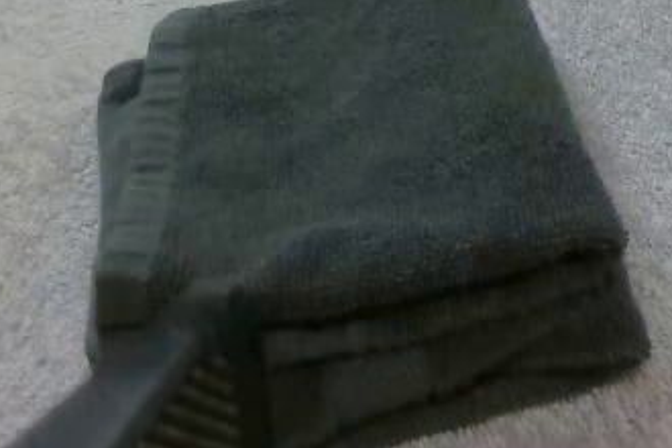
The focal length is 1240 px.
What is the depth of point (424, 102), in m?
0.357
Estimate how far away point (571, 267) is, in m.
0.324
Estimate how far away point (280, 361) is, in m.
0.309
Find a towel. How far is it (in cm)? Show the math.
Position in the image: (347, 153)
Opposite edges: (94, 311), (574, 124)
Size in pixels = √((574 - 94)² + (311 - 124)²) = 515 px
Real size ≈ 13.8 cm
Depth = focal length × real size / size in pixels = 1240 × 13.8 / 515 = 33.2 cm
